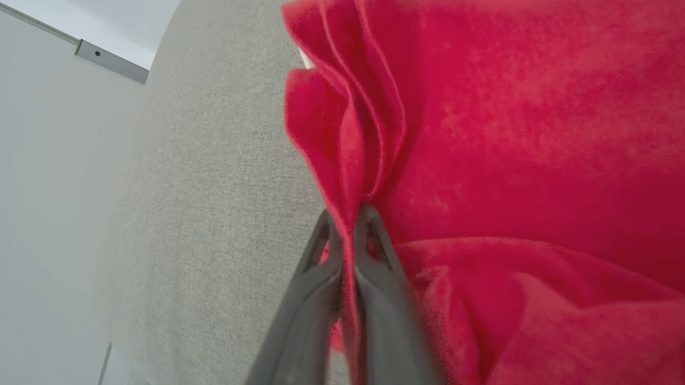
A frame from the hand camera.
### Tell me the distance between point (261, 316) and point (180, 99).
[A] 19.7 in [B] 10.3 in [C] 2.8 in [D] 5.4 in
B

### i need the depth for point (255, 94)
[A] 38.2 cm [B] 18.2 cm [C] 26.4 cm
C

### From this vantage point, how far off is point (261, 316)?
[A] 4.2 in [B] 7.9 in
B

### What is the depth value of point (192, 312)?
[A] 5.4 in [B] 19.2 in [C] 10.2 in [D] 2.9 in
C

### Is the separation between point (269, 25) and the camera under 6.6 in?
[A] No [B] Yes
A

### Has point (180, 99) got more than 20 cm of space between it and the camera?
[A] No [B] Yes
B

